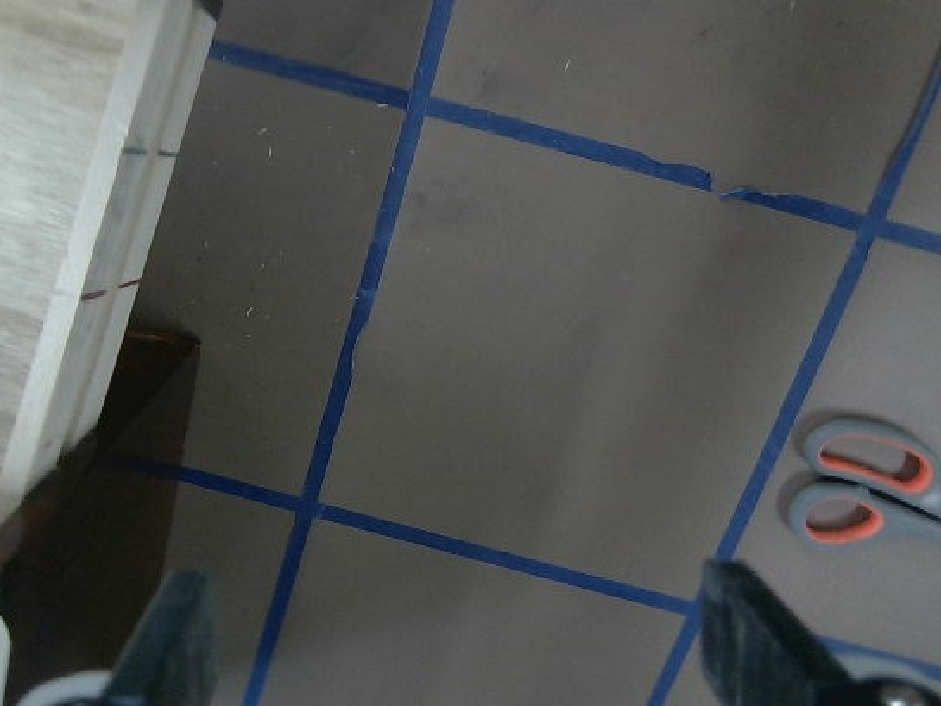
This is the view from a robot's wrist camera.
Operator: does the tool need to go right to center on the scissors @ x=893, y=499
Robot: Yes
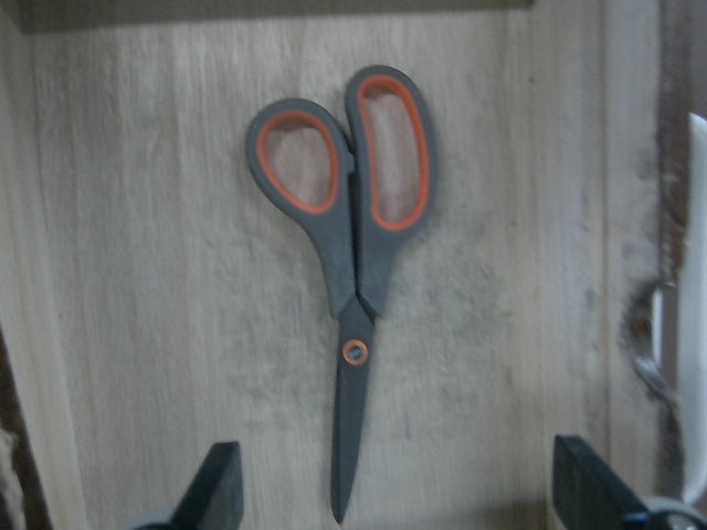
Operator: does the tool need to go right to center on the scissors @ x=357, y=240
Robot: No
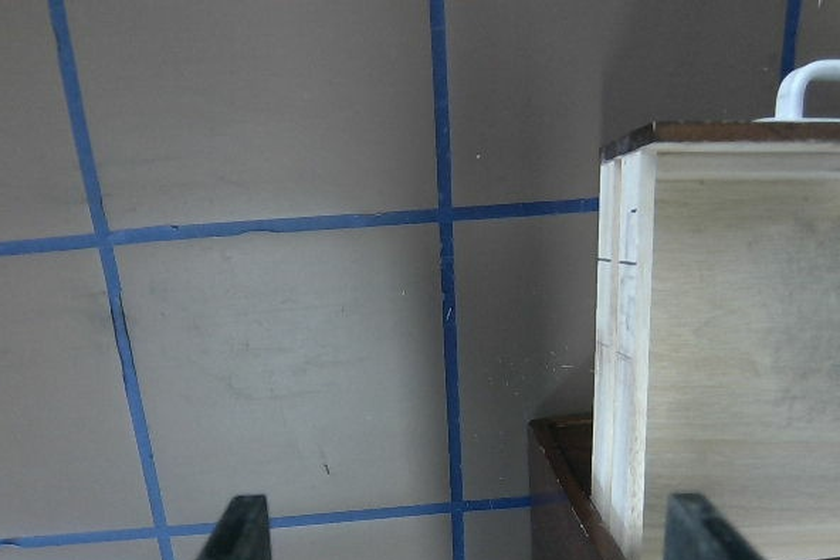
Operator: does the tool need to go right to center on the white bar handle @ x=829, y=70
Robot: Yes
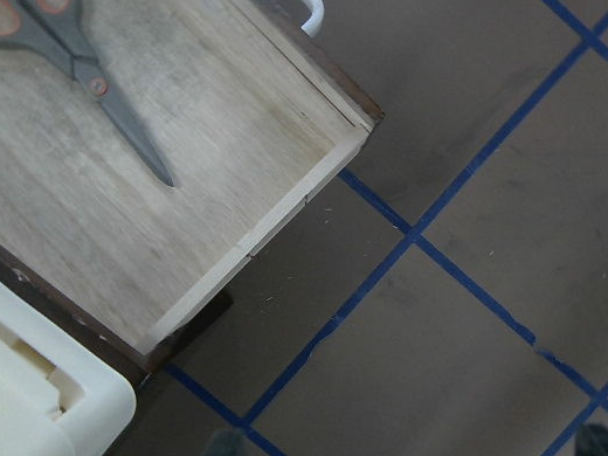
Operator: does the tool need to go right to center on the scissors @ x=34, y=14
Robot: No
